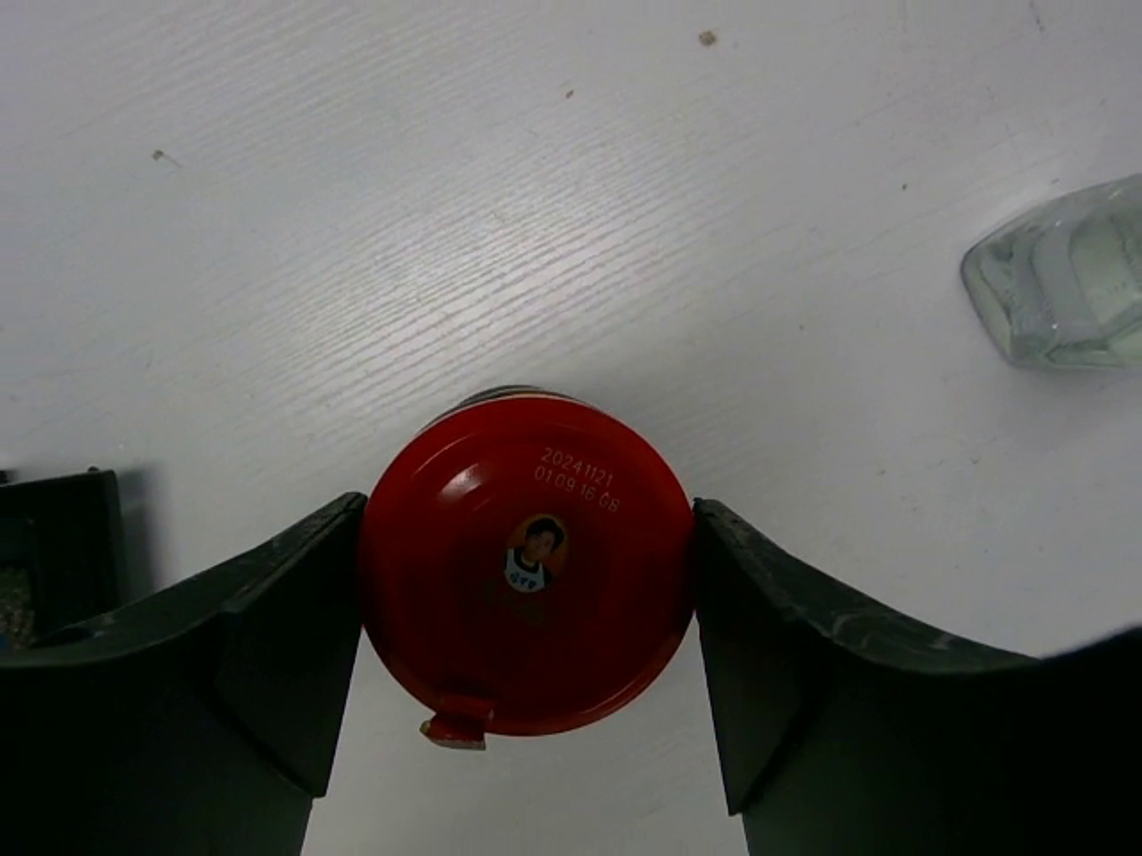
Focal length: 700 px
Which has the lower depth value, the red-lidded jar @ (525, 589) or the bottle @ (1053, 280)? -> the red-lidded jar
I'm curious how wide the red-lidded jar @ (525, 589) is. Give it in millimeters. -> 62 millimeters
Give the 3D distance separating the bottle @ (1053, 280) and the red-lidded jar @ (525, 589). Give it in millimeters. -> 237 millimeters
